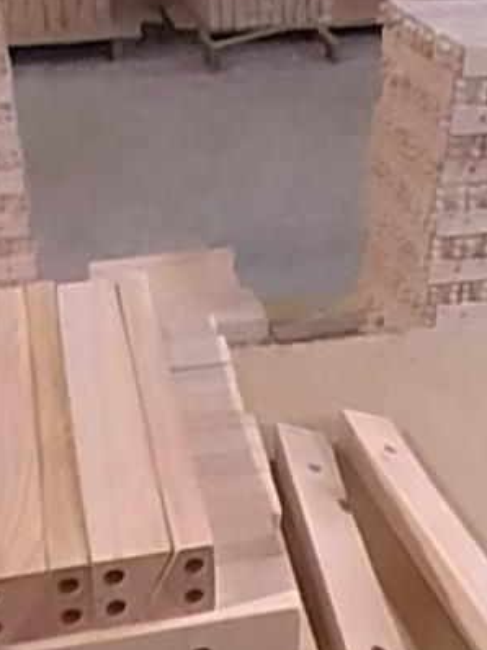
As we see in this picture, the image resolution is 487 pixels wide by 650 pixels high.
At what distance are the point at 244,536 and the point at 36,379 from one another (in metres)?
0.142

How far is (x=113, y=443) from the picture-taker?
0.519 meters

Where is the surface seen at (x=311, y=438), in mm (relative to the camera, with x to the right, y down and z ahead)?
(48, 79, 737)

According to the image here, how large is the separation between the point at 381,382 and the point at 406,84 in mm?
792

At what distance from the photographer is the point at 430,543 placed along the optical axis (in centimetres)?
64.7

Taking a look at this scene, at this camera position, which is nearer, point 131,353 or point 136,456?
point 136,456

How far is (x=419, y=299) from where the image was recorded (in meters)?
1.598

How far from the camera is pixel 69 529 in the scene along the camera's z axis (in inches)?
18.33

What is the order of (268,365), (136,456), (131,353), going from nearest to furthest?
(136,456)
(131,353)
(268,365)

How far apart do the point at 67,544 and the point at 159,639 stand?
0.062 m

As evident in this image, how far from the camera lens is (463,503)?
0.714m

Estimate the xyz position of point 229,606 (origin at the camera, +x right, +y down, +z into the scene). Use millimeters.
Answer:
(-6, 126, 476)

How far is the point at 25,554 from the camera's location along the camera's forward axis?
45.1 cm

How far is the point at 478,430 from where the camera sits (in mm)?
792

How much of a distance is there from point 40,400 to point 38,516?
0.093 m

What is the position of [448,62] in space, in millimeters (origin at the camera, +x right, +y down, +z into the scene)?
(273, -349, 1385)

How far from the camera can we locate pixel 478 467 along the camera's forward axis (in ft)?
2.467

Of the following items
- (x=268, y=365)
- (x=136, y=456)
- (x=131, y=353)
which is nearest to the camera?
(x=136, y=456)

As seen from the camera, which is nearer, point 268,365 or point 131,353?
point 131,353

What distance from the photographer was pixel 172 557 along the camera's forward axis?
1.503 ft

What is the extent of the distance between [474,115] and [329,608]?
971 mm

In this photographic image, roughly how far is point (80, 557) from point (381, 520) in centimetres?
27.9
